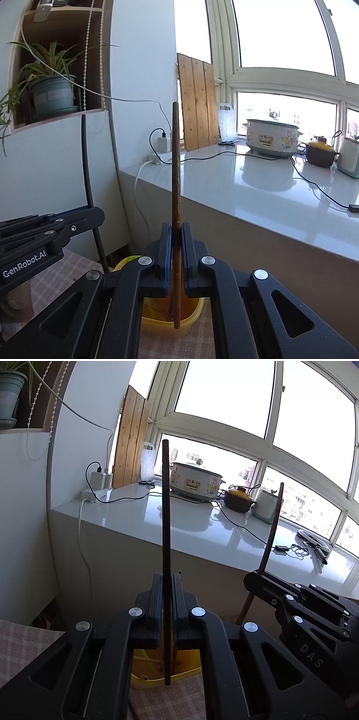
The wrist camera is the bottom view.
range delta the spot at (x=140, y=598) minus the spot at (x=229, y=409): -67 cm
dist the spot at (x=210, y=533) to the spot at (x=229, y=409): 85 cm
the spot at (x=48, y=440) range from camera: 25 cm
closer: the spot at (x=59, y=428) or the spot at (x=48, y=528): the spot at (x=59, y=428)
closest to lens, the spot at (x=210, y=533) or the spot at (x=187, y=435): the spot at (x=210, y=533)
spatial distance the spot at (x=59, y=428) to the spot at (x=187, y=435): 74 cm
